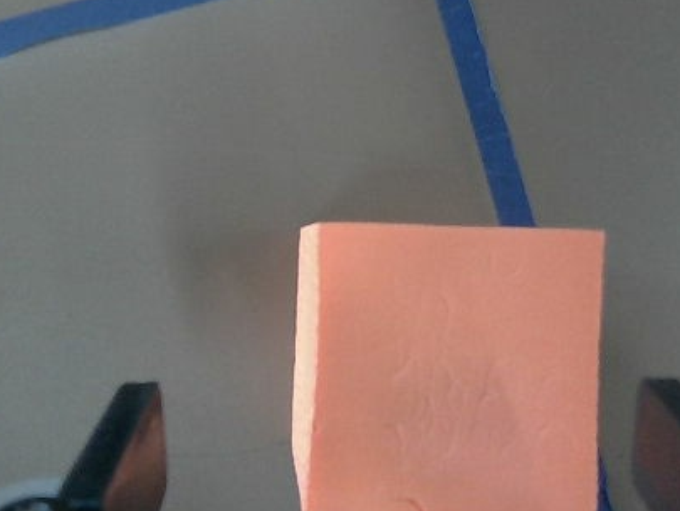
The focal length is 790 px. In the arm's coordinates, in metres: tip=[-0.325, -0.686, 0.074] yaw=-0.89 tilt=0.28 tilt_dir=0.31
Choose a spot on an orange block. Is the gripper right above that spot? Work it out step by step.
Orange block: pixel (449, 380)
Spot straight below the gripper: (396, 405)
Offset right in the image ≈ 0.010 m
Offset up in the image ≈ 0.005 m
Image right, in the arm's axes = (cos(yaw), sin(yaw)) = (cos(-0.89), sin(-0.89)) = (0.629, -0.777)
Image up, in the arm's axes = (-sin(yaw), cos(yaw)) = (0.777, 0.629)
Move = offset right * image right + offset up * image up = 0.010 * (0.629, -0.777) + 0.005 * (0.777, 0.629) = (0.010, -0.005) m
New position = tip + move = (-0.325, -0.686) + (0.010, -0.005) = (-0.315, -0.691) m
Length of the move = sqrt(0.010^2 + (-0.005)^2) = 0.011 m
Lined up (within 0.02 m)? 0.011 < 0.02, so yes
